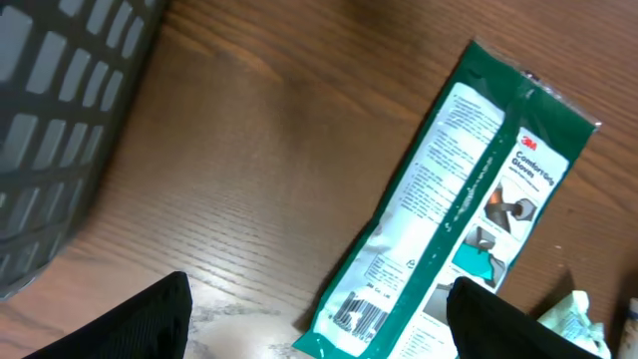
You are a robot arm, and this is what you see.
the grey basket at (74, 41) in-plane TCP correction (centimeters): 12.5 left, 6.4 up
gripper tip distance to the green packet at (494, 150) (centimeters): 24.0
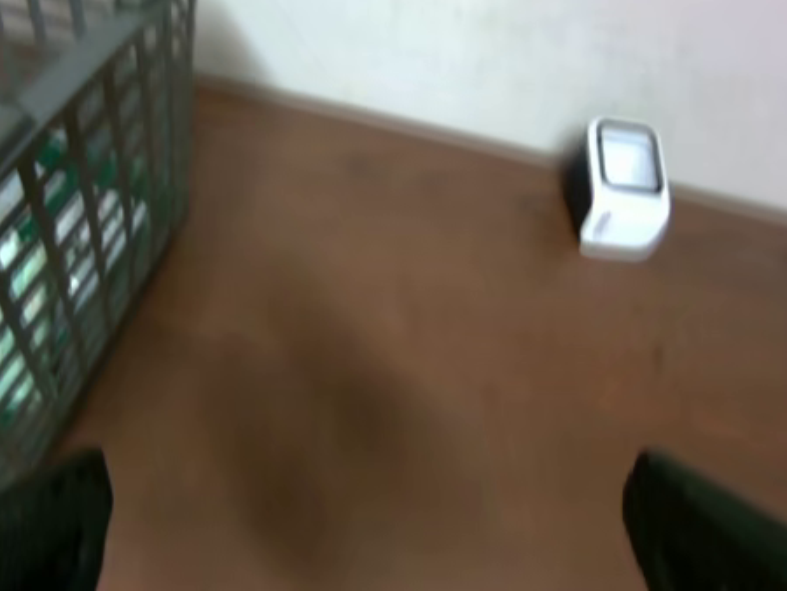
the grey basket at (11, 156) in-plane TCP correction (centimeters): 12.2 left, 2.5 up
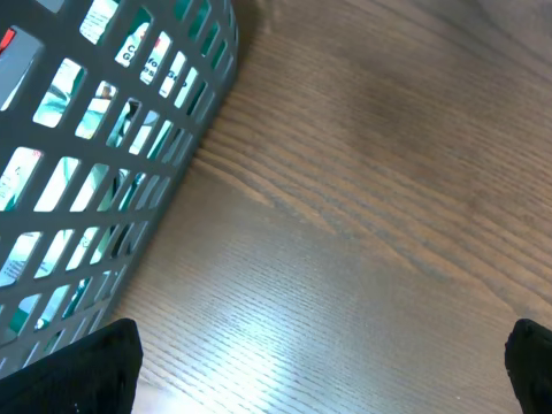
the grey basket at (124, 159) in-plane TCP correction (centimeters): 11.6 left, 0.3 up
